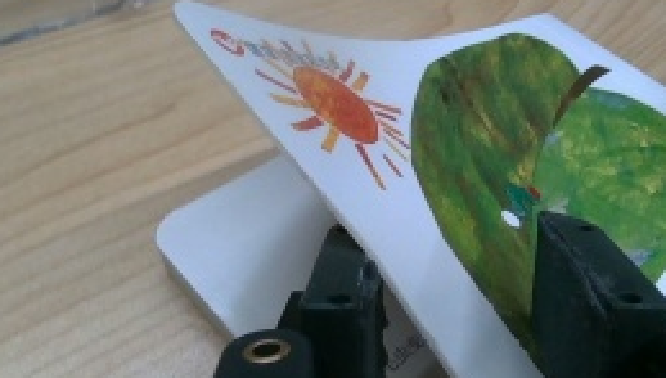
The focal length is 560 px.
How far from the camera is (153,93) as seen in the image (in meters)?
0.202

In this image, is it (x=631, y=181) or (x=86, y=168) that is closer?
(x=631, y=181)

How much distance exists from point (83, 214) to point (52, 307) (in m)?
0.030

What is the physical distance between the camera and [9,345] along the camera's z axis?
0.453ft

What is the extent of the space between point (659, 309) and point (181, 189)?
0.139 meters

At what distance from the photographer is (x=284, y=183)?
16.9cm

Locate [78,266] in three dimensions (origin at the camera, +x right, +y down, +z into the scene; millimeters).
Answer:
(-66, 21, 154)

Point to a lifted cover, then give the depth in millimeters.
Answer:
(477, 153), 140 millimeters

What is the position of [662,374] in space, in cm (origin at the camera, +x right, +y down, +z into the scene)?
(4.1, 2.3, 6.4)

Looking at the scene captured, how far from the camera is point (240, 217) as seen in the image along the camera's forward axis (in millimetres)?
160

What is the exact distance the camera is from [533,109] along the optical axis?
6.65 inches

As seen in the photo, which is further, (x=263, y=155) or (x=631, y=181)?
(x=263, y=155)

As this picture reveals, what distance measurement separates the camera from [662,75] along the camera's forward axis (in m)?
0.237

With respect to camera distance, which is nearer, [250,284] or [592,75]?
[250,284]

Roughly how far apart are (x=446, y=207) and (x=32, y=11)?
18.8cm

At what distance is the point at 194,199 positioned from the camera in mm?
172

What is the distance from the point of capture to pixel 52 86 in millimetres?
200

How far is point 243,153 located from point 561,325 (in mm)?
127
